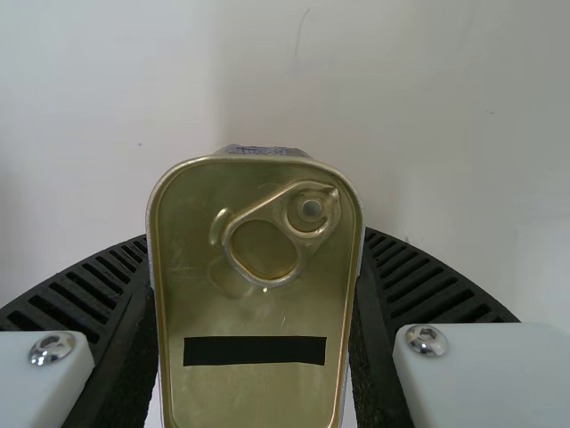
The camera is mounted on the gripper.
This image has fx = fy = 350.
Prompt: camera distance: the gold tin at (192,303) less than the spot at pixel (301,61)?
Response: Yes.

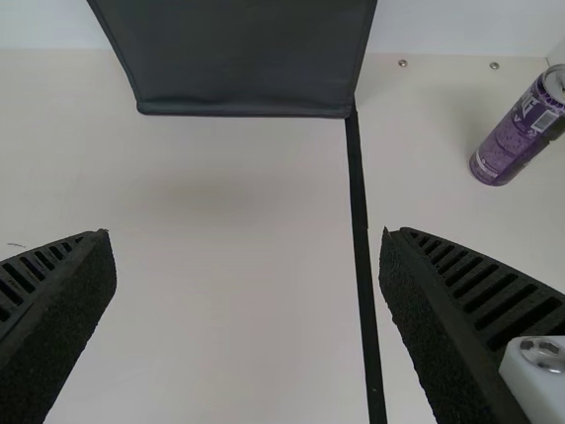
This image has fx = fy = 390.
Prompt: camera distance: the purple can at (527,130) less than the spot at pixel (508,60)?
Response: Yes.

